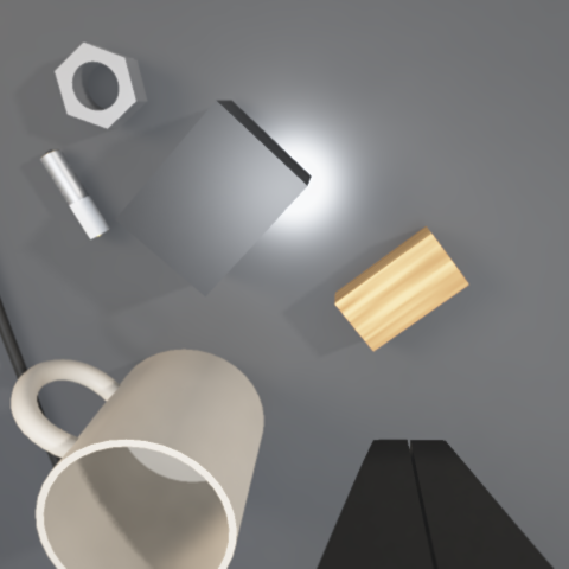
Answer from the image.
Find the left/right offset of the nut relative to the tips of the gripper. 13.1 cm left
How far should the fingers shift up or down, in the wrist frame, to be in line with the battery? 0.9 cm up
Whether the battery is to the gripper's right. no
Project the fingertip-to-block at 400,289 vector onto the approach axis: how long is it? 16.5 cm
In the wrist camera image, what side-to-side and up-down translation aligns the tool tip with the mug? 11.8 cm left, 14.7 cm down
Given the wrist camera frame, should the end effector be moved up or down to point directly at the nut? up
